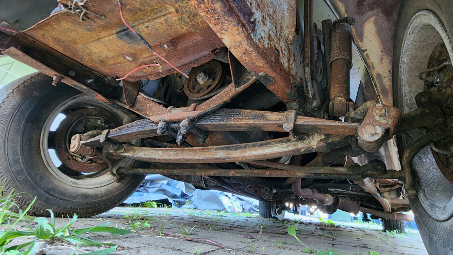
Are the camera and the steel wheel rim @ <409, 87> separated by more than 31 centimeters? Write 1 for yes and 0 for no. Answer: 1
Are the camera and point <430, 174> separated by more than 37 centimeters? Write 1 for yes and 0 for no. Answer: 1
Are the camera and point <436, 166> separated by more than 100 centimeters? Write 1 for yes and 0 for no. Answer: 0
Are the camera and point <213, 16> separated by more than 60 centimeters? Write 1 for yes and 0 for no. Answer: 0
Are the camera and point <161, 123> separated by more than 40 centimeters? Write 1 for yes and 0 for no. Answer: 1
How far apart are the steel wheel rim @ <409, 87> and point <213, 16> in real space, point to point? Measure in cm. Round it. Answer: Approx. 48 centimeters
